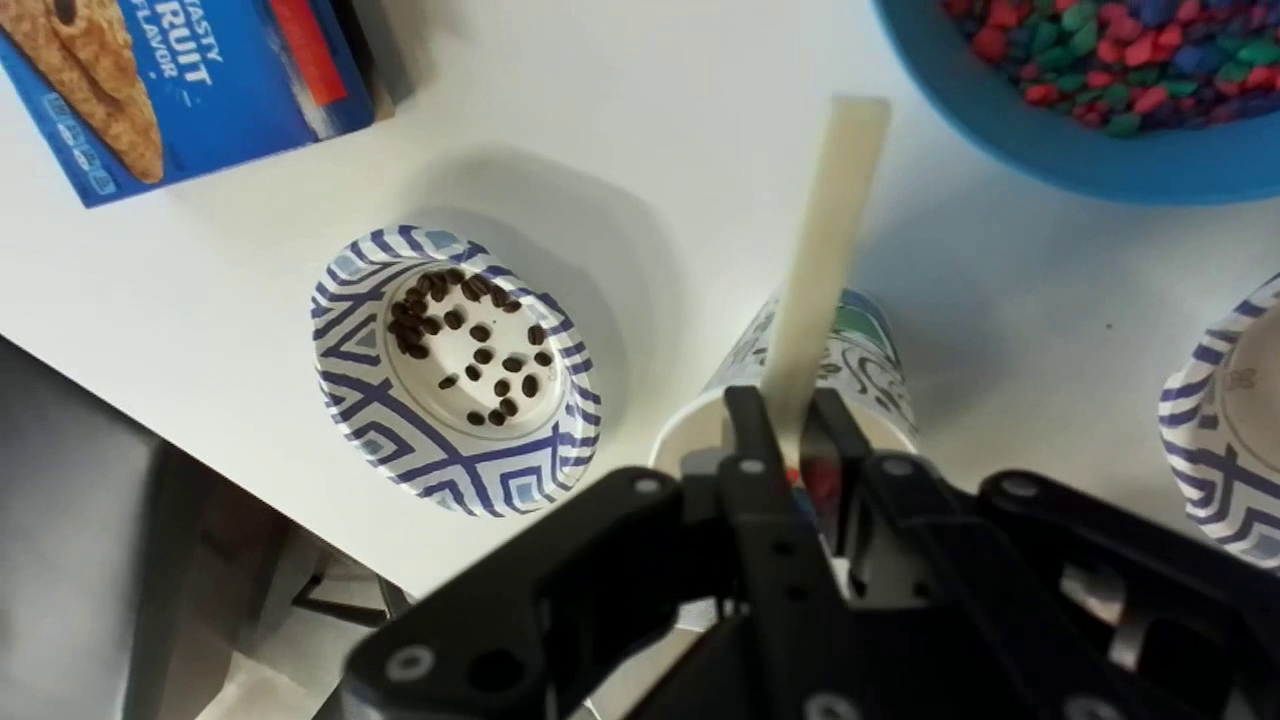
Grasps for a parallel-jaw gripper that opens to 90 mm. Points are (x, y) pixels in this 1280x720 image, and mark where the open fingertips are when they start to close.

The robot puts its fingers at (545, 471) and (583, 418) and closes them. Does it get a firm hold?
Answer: No

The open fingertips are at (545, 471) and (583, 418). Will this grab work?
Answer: No

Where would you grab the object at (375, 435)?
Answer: [[532, 416], [594, 475]]

